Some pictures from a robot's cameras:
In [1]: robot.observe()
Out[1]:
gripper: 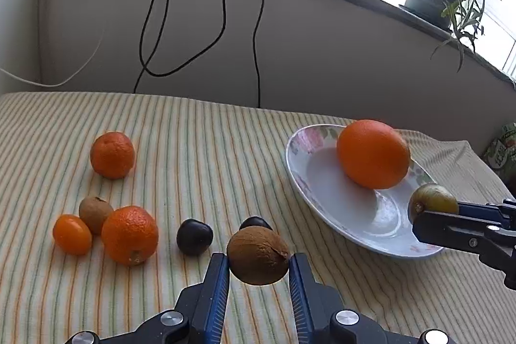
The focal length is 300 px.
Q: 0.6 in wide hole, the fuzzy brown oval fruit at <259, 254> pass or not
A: No.
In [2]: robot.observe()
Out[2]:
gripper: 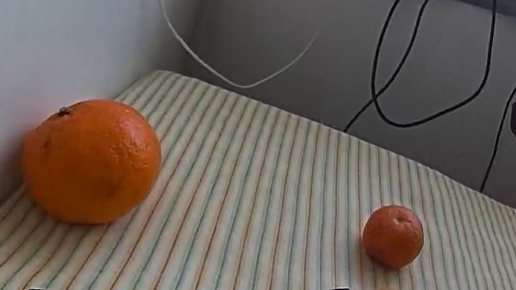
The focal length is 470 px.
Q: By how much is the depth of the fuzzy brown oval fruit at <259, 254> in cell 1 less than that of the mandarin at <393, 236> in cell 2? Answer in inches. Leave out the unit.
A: 5.4
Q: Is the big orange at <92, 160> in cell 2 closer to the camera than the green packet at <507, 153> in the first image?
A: Yes.
